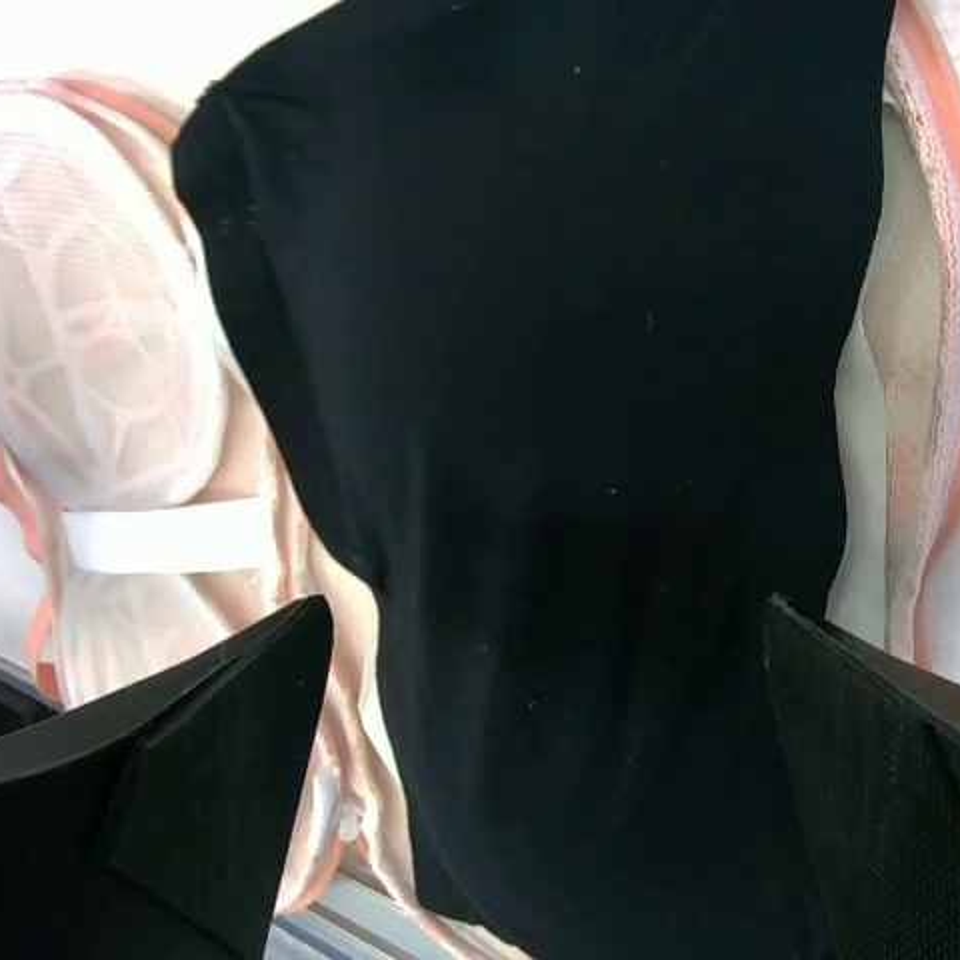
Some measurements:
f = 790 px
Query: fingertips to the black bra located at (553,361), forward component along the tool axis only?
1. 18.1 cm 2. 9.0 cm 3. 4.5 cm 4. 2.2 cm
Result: 3.
